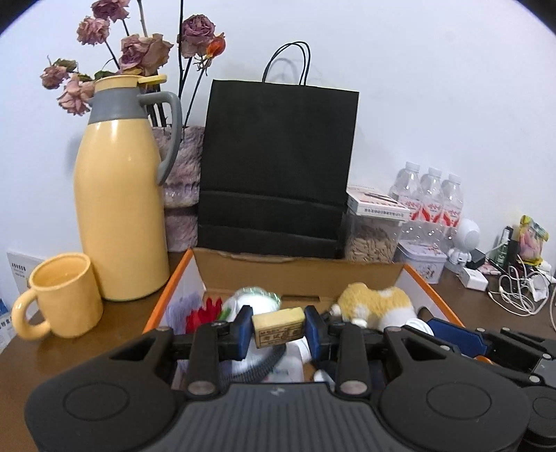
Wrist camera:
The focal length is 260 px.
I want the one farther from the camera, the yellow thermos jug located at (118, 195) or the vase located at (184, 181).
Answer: the vase
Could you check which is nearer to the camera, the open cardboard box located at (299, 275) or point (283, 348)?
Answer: point (283, 348)
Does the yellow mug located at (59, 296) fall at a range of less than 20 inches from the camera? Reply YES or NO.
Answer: YES
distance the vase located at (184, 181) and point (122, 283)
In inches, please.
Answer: 8.2 inches
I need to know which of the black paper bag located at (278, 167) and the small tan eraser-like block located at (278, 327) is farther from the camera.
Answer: the black paper bag
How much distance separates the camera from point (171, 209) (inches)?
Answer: 17.6 inches
